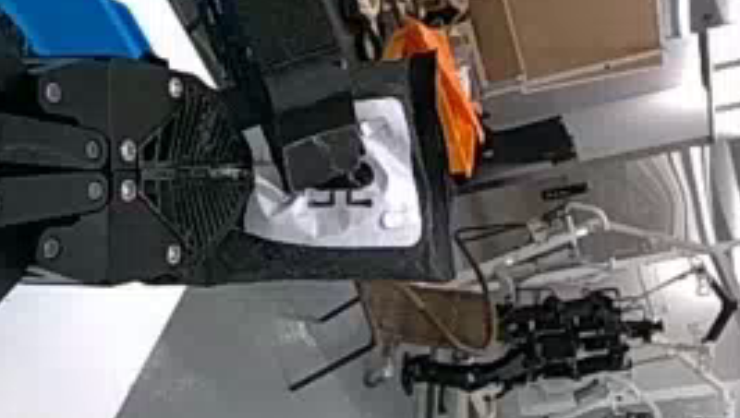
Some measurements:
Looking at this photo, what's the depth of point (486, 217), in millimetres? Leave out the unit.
5214

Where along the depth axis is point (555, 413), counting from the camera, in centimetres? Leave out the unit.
486.6

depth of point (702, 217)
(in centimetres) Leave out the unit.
511.5

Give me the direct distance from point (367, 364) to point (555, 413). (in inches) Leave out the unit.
103.5

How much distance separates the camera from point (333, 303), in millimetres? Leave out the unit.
2735

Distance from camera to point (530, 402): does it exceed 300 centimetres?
yep

